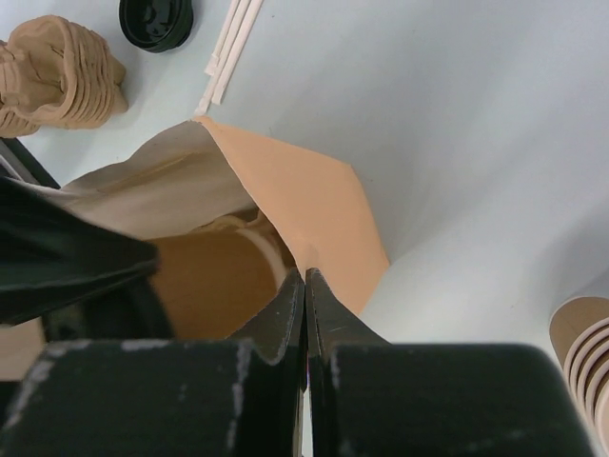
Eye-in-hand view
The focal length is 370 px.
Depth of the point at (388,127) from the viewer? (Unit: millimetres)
Roughly 363mm.
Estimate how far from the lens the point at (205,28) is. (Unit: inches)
Close to 16.4in.
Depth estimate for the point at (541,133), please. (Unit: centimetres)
I'd estimate 32.1cm.
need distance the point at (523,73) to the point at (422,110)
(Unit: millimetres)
It's about 88mm.
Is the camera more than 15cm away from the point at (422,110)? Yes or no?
yes
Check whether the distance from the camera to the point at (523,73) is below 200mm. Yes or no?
no
